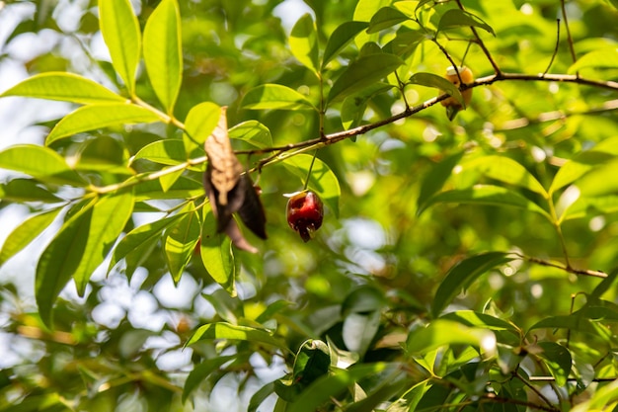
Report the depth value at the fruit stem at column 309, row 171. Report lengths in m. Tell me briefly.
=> The depth is 0.45 m.
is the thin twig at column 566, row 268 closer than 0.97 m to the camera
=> yes
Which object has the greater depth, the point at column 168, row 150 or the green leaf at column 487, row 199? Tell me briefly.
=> The green leaf at column 487, row 199 is further.
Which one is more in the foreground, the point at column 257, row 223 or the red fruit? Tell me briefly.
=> Should be the point at column 257, row 223.
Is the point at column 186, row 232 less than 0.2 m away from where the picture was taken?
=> no
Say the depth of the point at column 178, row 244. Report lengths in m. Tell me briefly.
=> Roughly 0.45 m.
